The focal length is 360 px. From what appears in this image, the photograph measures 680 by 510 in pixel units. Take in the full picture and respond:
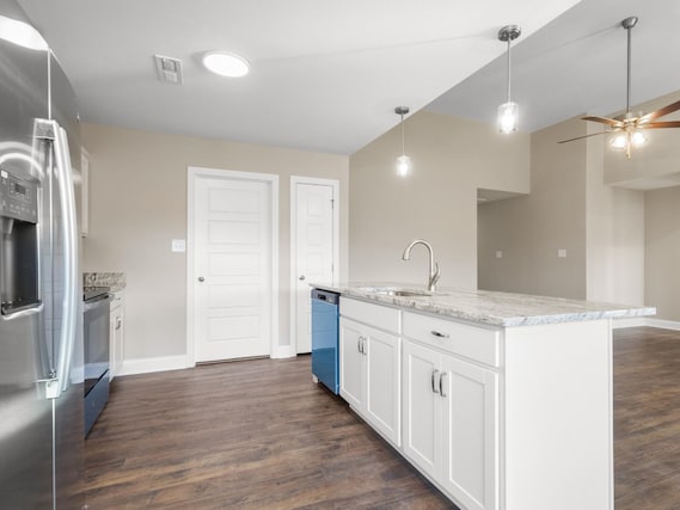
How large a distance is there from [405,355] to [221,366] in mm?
2632

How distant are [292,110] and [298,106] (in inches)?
3.6

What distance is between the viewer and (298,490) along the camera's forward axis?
1.78 m

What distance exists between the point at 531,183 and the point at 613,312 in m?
5.46

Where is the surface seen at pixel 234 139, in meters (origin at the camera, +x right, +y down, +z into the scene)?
(-1.11, -1.23, 3.94)

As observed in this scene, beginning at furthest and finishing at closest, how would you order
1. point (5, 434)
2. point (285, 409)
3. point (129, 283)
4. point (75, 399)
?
point (129, 283) → point (285, 409) → point (75, 399) → point (5, 434)

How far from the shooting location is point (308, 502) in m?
1.69

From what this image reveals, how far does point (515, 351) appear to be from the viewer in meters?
1.29

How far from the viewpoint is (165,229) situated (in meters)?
3.78

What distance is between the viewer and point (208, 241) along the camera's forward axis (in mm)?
3984

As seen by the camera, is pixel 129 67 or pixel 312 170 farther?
pixel 312 170

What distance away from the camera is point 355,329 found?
249cm

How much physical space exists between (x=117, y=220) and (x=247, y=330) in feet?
5.59

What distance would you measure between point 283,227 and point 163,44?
224 cm

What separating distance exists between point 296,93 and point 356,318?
5.86 ft

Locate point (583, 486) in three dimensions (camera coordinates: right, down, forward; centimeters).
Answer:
(97, 92, 140)

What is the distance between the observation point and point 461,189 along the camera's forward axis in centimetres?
546

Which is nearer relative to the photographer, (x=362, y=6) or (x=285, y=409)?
(x=362, y=6)

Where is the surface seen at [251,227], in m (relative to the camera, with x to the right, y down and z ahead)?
(-0.99, -0.31, 4.17)

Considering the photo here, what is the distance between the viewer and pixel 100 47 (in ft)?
7.43

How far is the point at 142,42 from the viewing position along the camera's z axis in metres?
2.22

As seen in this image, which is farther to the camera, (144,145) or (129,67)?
(144,145)

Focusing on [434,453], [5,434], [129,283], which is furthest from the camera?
[129,283]
